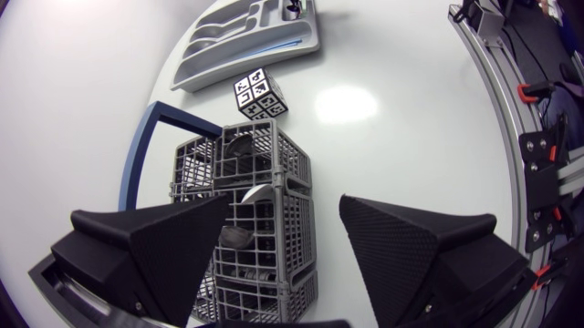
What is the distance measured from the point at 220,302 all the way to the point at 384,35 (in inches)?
18.28

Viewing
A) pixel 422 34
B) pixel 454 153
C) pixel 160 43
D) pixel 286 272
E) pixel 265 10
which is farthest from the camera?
pixel 160 43

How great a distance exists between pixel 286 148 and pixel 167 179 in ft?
1.130

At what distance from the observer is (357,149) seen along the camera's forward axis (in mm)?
272

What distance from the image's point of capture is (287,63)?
1.223ft

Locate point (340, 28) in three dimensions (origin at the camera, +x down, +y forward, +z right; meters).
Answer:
(-0.238, 0.349, 0.114)

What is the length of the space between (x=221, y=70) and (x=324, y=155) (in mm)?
262

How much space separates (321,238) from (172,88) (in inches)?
17.57

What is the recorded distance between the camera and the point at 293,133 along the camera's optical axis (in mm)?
321

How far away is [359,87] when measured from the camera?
0.975 feet

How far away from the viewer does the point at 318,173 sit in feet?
0.935

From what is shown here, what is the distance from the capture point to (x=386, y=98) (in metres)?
0.274

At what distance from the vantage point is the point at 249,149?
0.646ft

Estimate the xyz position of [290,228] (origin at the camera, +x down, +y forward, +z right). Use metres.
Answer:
(0.076, 0.188, 0.007)

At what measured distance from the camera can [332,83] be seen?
1.047ft

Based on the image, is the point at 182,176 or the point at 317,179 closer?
the point at 182,176

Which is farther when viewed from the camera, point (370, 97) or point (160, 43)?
point (160, 43)

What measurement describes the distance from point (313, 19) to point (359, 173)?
0.977ft

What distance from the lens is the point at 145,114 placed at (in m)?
0.143

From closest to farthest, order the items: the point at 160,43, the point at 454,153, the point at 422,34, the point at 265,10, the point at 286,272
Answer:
the point at 286,272 < the point at 454,153 < the point at 422,34 < the point at 265,10 < the point at 160,43

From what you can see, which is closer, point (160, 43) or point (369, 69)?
point (369, 69)

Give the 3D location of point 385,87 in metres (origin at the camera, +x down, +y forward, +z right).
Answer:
(-0.093, 0.279, 0.156)

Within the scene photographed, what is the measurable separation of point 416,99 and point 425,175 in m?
0.112
